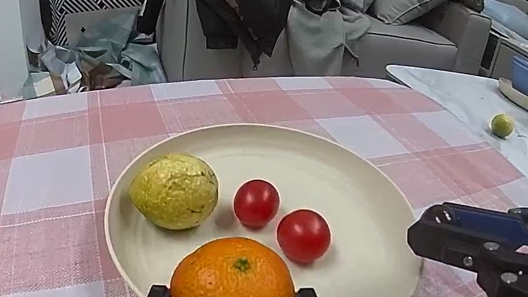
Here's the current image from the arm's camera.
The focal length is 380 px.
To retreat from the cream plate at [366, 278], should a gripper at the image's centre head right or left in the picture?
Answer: Left
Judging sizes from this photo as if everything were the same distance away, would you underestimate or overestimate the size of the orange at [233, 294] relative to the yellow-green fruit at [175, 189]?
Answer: Overestimate
